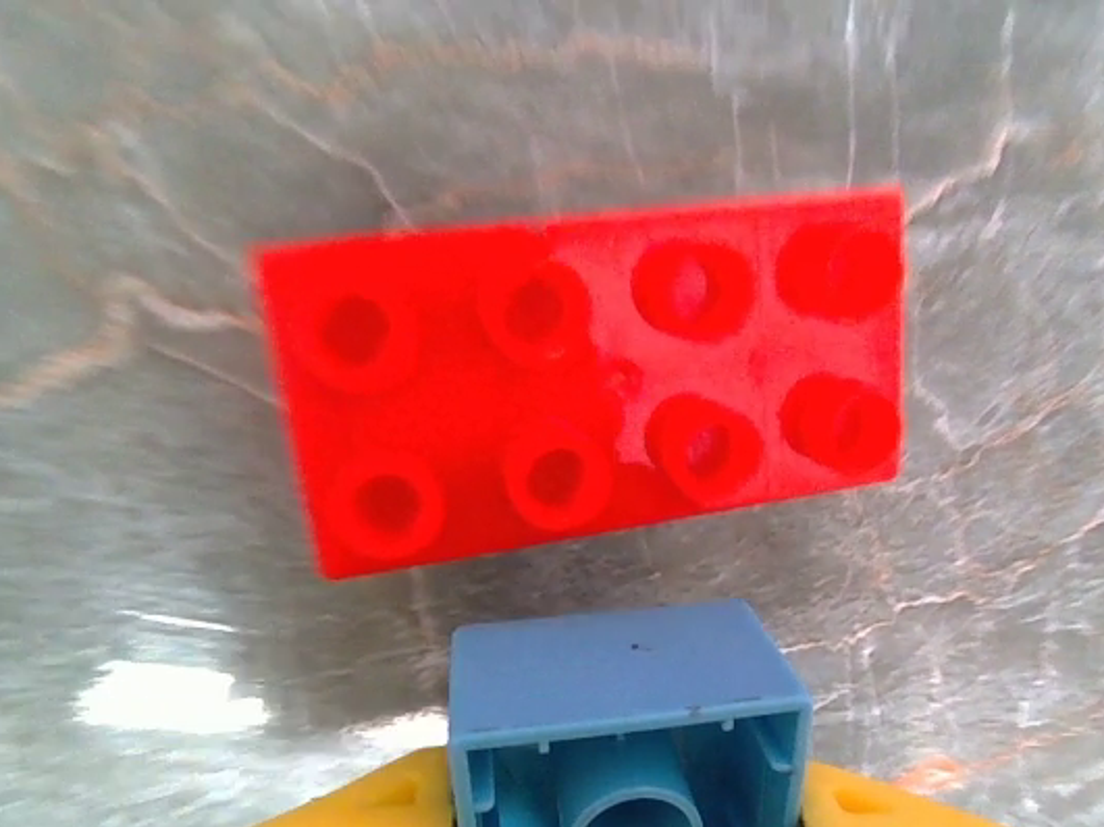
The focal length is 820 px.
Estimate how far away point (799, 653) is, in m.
0.119
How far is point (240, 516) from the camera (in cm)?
9.4
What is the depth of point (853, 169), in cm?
10.1
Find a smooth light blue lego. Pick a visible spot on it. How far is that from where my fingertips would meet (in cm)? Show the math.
Where the fingertips would meet: pixel (630, 803), depth ~ 9.4 cm
Smooth light blue lego: pixel (595, 705), depth ~ 7.4 cm
Forward = object depth - fingertip depth = 7.4 - 9.4 = -2.0 cm
Right of the fingertips ~ -0.3 cm
Down from the fingertips ~ -1.6 cm
Total distance = sqrt(forward**2 + right**2 + down**2) = sqrt((-2.0)**2 + (-0.3)**2 + (-1.6)**2) = 2.6 cm
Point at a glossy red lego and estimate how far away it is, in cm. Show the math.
Position in the image: (508, 385)
Edge pixels: (288, 414), (901, 342)
Span in the image = sqrt((901 - 288)**2 + (414 - 342)**2) = 617 px
Physical span ~ 6.2 cm
Distance = focal length * physical span / span in the image = 820 * 6.2 / 617 = 8.2 cm
